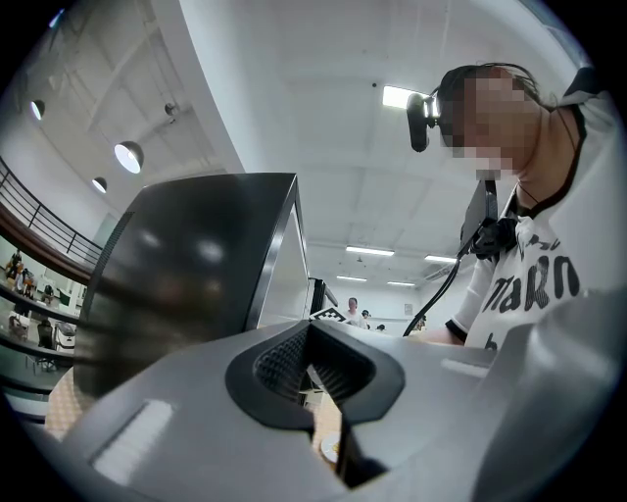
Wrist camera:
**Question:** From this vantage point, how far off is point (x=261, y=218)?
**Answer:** 0.4 feet.

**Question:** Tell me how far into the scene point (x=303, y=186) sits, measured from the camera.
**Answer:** 10.4 feet.

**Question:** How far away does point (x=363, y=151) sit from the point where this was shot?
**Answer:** 7.4 feet.

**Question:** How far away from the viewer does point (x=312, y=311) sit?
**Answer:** 1.5 feet.

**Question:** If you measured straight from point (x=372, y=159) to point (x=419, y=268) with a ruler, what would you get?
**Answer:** 16.3 feet.

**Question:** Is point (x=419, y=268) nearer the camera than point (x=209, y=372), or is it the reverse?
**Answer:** Point (x=209, y=372).

